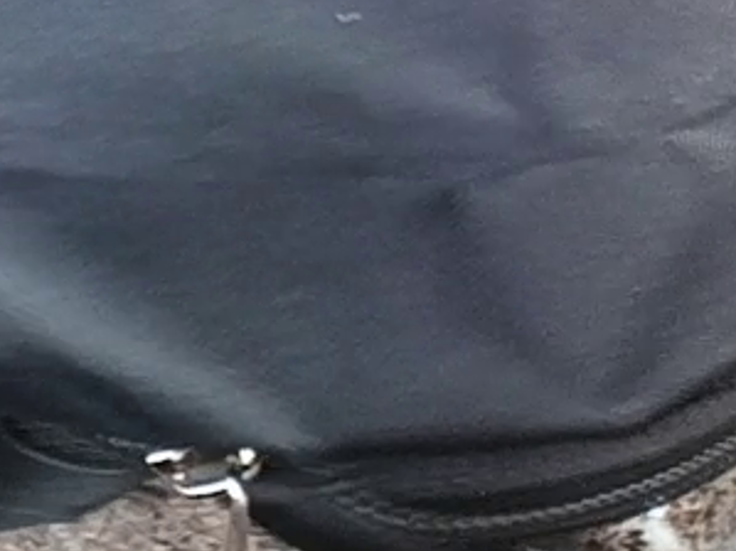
Between the surface at x=281, y=392 and the surface at x=163, y=542, which is nearer the lens?
The surface at x=281, y=392

At what distance from the camera does the surface at x=488, y=62 appear, in inches? A rough figure will do.
About 4 inches

Tell me how far into the scene the surface at x=129, y=30 sits, measured from the camera. I need it in inches. A rough figure will do.
About 5 inches

